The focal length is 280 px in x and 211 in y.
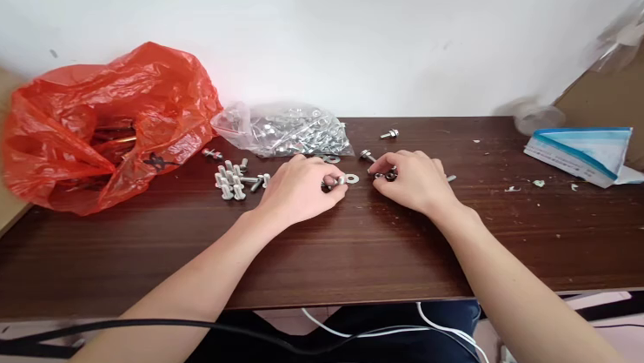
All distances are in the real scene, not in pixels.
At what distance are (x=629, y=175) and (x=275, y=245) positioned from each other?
1.662 ft

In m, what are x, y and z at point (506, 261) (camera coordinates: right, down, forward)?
(0.157, 0.090, 0.250)

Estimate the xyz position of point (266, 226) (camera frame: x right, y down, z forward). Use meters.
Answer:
(-0.050, 0.053, 0.251)

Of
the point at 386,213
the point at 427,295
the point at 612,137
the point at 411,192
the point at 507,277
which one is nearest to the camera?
the point at 507,277

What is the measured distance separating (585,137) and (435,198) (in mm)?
288

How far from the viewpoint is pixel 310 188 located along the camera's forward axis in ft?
0.939

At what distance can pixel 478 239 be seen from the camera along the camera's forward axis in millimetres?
260

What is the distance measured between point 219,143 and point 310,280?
286 millimetres

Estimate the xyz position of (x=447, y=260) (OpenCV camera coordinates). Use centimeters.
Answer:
(12.6, 10.5, 29.1)

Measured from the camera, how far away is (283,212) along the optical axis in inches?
10.37

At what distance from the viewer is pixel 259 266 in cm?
27.4

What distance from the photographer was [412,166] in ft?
1.033

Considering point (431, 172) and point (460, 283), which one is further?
point (431, 172)

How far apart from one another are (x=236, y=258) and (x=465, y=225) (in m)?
0.210

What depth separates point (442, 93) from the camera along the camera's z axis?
487mm

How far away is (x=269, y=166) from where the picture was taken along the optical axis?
403 mm

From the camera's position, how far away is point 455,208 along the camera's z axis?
284mm

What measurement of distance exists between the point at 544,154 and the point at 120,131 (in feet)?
2.163

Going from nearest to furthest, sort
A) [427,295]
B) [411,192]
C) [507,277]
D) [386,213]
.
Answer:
1. [507,277]
2. [427,295]
3. [411,192]
4. [386,213]

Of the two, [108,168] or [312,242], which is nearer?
[312,242]

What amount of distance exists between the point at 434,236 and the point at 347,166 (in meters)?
0.166

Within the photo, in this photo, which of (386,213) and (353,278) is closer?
(353,278)

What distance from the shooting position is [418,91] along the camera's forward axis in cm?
47.8
